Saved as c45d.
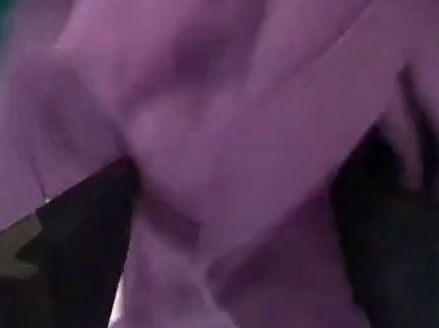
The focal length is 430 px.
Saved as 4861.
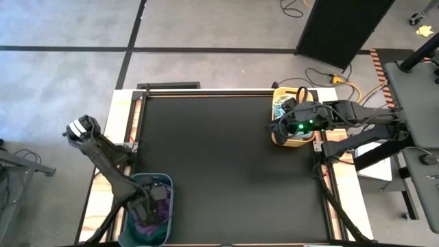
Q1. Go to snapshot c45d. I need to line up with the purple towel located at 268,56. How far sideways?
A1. Right by 0.4 cm

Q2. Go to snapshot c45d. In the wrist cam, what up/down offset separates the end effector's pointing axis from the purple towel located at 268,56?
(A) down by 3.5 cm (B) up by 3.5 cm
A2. B

